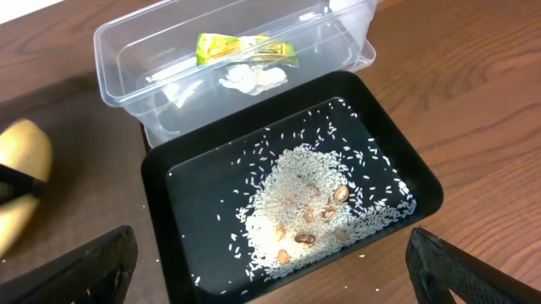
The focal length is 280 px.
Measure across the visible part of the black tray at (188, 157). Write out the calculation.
True span ≈ 27.1 cm
Opposite edges: (158, 243), (403, 137)
Span in pixels = sqrt((403 - 158)^2 + (243 - 137)^2) = 267 px
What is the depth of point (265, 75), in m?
0.344
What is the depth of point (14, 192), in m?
0.250
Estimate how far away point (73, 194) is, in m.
0.338
